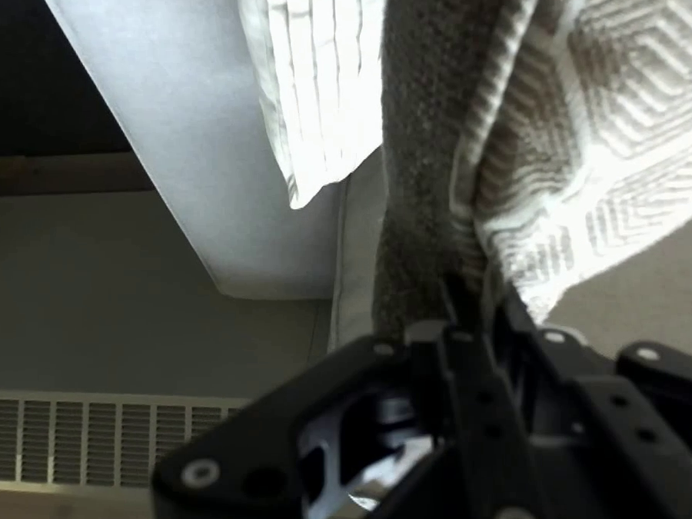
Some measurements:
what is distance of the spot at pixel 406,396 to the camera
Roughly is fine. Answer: Approximately 12 centimeters
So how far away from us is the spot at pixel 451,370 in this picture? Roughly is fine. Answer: Approximately 11 centimeters
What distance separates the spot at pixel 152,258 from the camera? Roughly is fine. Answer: Approximately 100 centimeters
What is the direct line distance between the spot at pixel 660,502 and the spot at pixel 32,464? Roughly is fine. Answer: Approximately 97 centimeters
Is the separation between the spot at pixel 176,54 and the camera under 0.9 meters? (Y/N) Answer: Y
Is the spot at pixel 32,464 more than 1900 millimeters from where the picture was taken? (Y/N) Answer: N
